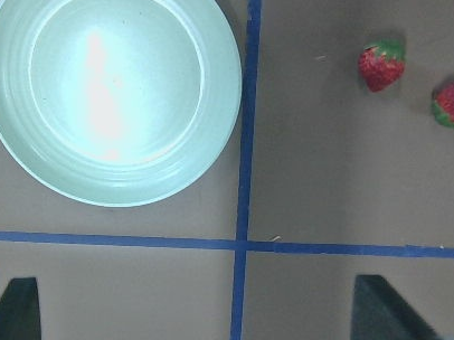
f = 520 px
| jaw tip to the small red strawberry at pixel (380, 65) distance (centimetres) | 27.3 |
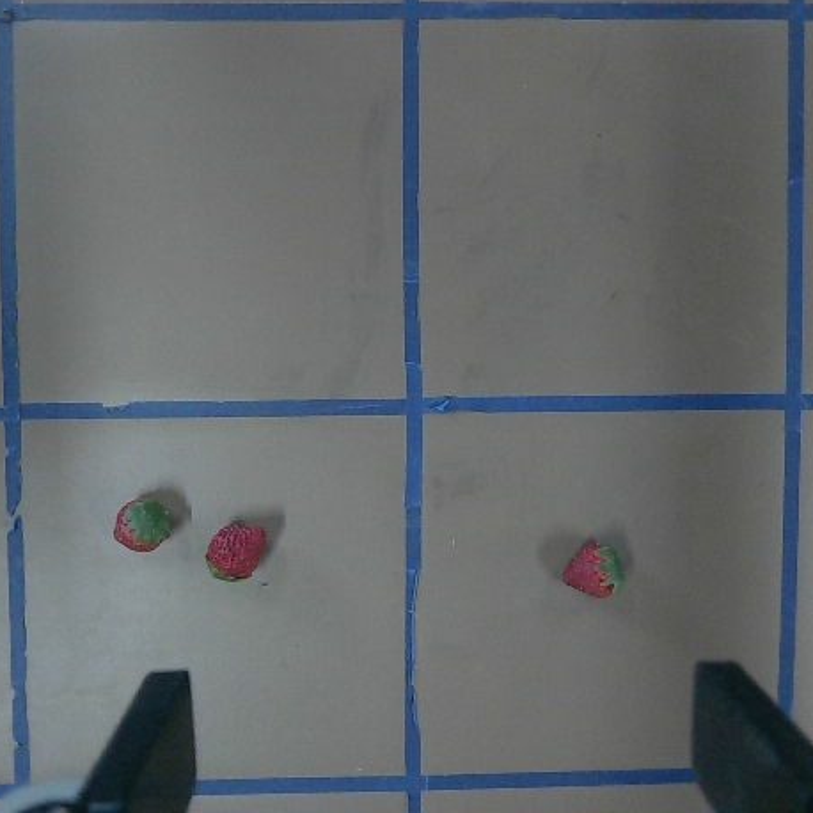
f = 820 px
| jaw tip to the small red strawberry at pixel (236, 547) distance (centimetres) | 33.6 |
